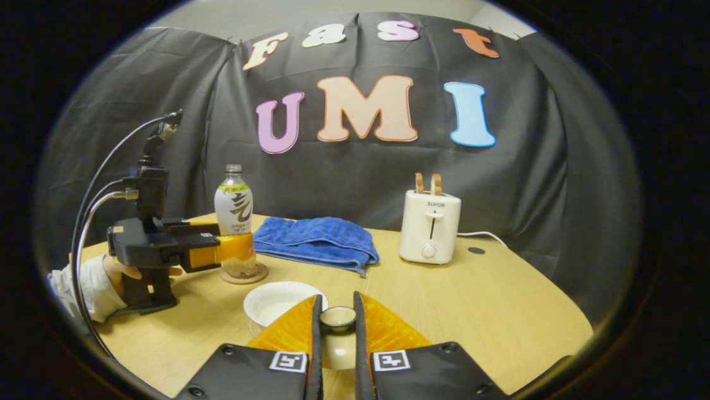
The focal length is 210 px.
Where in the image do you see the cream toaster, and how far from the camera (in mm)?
(429, 226), 406 millimetres
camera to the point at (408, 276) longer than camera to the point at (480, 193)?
No.
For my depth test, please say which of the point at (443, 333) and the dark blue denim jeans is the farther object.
No dark blue denim jeans in view, so I can't say.
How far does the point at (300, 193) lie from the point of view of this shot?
827 millimetres.
